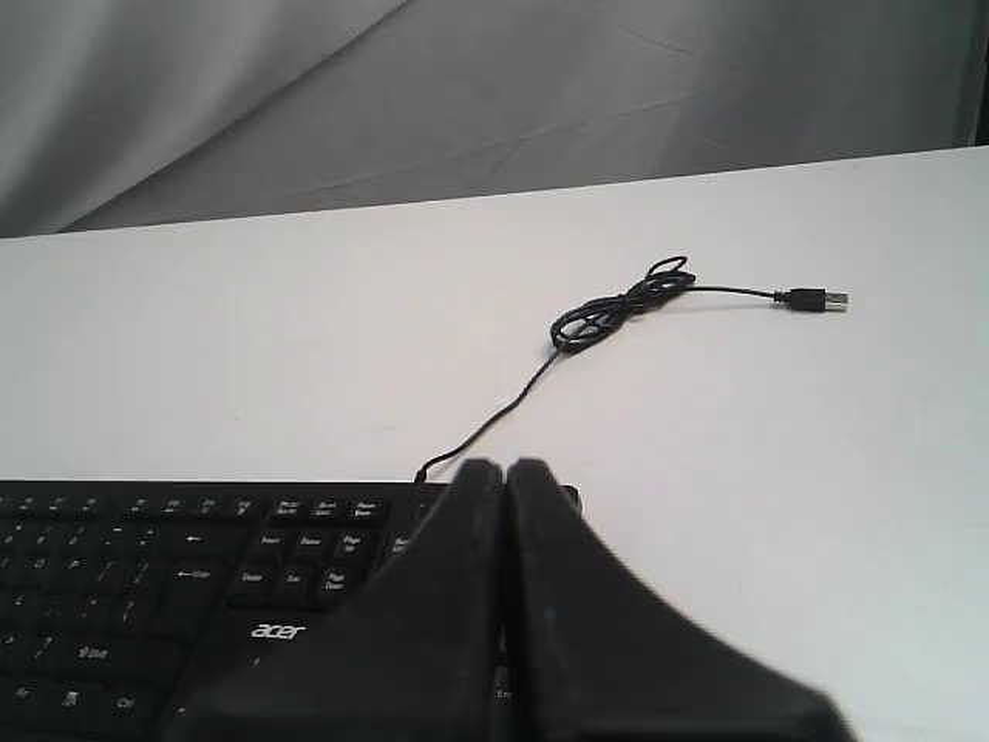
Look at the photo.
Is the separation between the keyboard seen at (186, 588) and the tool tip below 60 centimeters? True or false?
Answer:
true
